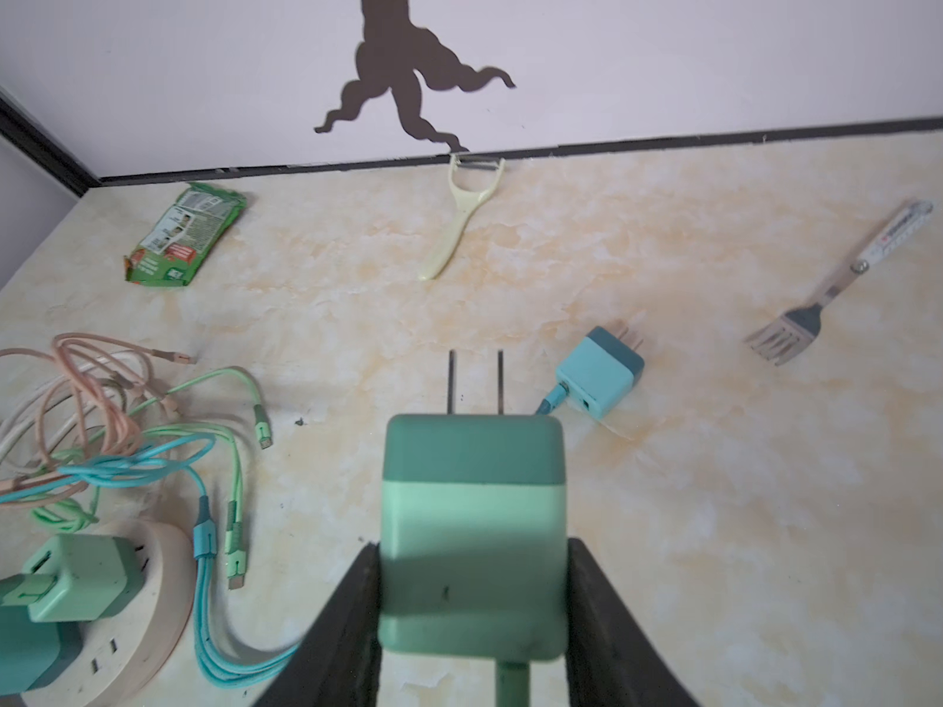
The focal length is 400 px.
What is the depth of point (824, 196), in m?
0.315
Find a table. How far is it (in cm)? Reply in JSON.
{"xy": [780, 520], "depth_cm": 22.1}
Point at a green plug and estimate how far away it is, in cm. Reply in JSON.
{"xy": [474, 489], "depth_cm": 8.4}
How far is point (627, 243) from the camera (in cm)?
33.6
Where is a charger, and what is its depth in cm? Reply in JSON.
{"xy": [599, 373], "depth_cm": 25.9}
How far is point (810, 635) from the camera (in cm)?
19.6
